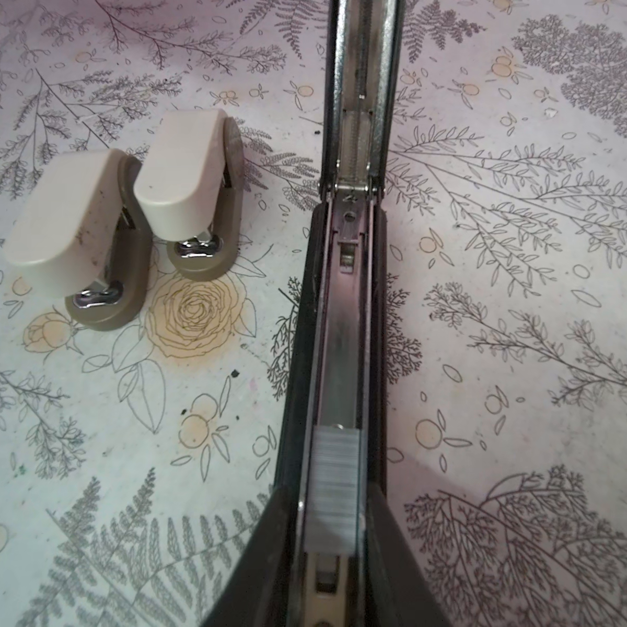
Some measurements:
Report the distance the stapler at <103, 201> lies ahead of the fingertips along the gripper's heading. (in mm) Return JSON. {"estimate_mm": 66}
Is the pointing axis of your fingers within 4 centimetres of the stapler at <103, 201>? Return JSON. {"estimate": false}
